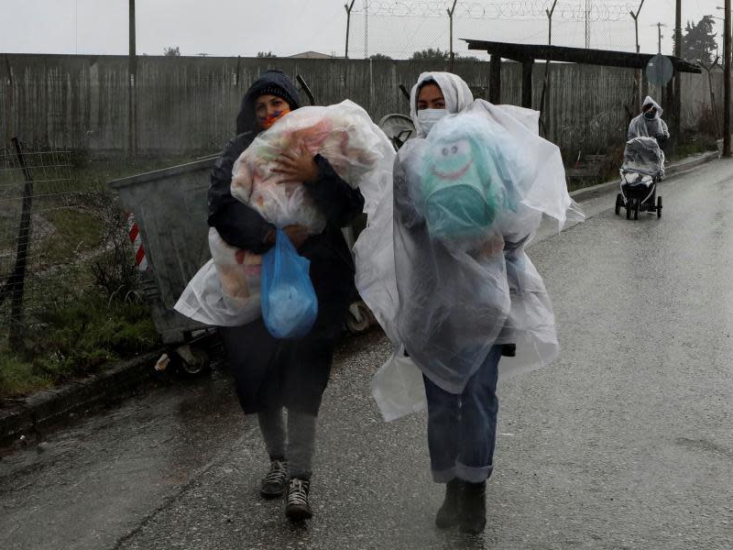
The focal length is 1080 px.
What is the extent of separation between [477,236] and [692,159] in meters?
25.1

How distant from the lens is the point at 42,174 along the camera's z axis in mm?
8019

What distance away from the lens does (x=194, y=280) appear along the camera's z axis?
181 inches

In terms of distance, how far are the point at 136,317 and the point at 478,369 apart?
14.2 ft

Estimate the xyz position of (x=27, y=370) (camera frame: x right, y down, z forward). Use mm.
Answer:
(-2022, 572, 6480)

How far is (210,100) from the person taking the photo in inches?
880

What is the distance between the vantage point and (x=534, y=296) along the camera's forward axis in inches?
165

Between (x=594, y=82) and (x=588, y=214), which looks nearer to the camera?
(x=588, y=214)

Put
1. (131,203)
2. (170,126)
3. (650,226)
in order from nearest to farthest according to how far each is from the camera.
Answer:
(131,203)
(650,226)
(170,126)

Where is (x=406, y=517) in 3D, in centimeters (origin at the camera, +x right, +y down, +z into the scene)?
(16, 97, 432)

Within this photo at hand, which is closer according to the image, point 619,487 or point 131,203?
point 619,487

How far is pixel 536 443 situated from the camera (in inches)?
206

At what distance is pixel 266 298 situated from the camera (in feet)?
13.7

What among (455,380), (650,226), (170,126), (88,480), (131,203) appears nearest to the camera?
(455,380)

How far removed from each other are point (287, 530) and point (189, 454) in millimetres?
1276

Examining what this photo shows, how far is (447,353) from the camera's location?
159 inches

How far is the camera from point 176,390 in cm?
691

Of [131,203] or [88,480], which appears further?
[131,203]

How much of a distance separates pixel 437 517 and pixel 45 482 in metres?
1.98

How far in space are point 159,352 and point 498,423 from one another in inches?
105

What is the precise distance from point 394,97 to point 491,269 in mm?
19523

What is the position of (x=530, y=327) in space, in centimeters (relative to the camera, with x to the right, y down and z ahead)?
(63, 20, 414)

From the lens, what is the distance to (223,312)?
4.45 meters
